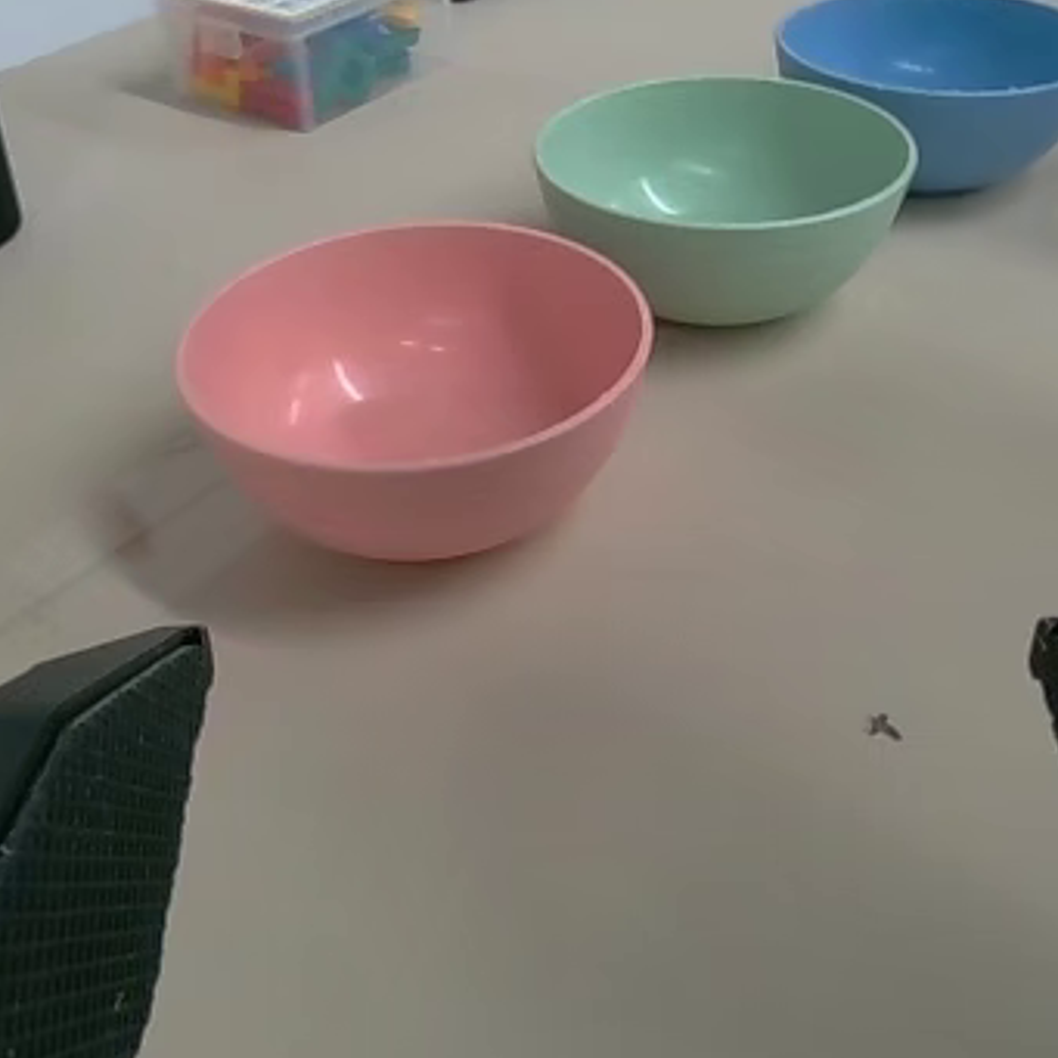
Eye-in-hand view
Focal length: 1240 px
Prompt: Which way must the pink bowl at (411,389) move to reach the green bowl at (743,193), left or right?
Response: right

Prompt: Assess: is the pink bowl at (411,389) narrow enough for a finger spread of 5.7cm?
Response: no

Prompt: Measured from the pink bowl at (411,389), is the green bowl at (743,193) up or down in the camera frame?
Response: up

